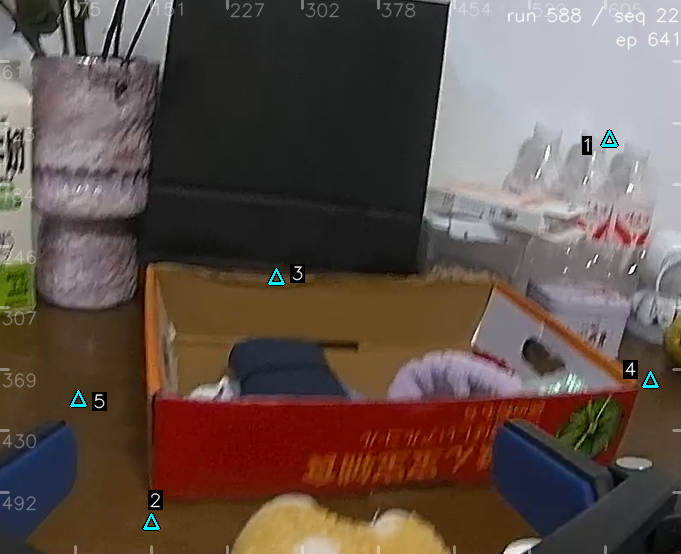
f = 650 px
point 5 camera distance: 43.9 cm
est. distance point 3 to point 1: 43.6 cm
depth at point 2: 33.0 cm
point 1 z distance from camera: 72.4 cm
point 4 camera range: 61.2 cm
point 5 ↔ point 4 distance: 53.7 cm
